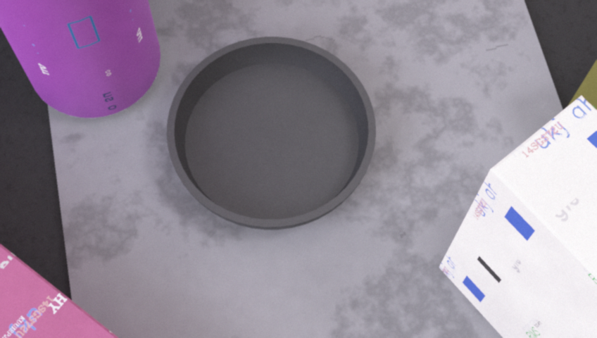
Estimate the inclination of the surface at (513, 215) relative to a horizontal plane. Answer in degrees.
90°.
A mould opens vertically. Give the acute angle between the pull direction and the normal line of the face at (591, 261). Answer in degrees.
2°.
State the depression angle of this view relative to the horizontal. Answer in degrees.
68°.
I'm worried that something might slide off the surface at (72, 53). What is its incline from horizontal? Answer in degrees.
90°.
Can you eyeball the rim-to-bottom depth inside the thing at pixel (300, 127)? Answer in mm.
11 millimetres.
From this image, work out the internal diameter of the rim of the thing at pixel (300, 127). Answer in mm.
74 millimetres.
